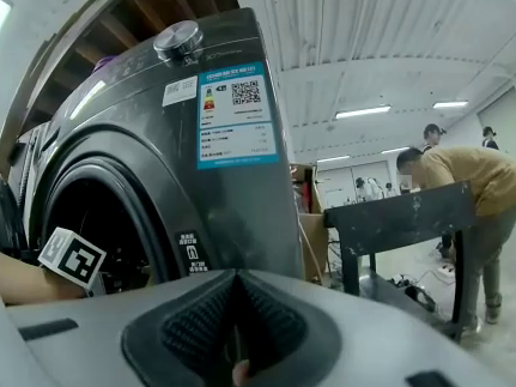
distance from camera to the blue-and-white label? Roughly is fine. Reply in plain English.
The blue-and-white label has a depth from the camera of 16 cm.

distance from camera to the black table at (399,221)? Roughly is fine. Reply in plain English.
The black table has a depth from the camera of 41 cm.

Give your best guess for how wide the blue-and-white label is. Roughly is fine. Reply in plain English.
The real width of the blue-and-white label is roughly 7 cm.

